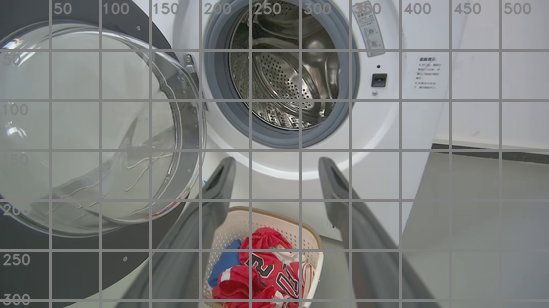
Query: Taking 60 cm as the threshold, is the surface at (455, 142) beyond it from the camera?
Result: yep
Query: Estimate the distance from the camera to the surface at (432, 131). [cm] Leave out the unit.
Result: 34.9
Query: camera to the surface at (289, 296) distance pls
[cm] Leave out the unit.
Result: 45.5
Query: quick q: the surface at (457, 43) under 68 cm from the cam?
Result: yep
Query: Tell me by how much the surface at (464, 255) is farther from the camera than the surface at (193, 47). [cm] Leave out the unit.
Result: 7.3
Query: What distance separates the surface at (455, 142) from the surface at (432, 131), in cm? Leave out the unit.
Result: 72.8
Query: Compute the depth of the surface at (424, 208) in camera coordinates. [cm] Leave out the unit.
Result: 70.2
